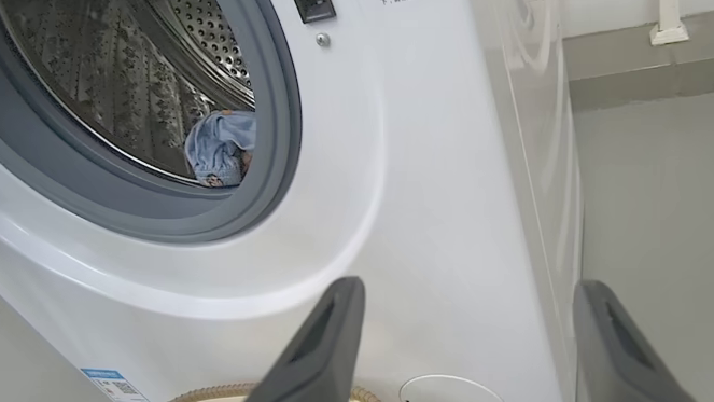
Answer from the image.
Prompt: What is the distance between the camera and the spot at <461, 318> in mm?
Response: Approximately 401 millimetres

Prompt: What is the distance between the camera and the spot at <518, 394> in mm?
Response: Approximately 437 millimetres

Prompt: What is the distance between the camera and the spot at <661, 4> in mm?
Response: Approximately 834 millimetres

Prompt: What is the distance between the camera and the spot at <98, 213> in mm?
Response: Approximately 498 millimetres

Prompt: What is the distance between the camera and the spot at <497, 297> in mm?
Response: Approximately 375 millimetres

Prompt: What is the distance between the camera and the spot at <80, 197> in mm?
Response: Approximately 494 millimetres

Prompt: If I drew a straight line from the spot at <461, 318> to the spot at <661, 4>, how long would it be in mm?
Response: Approximately 756 millimetres

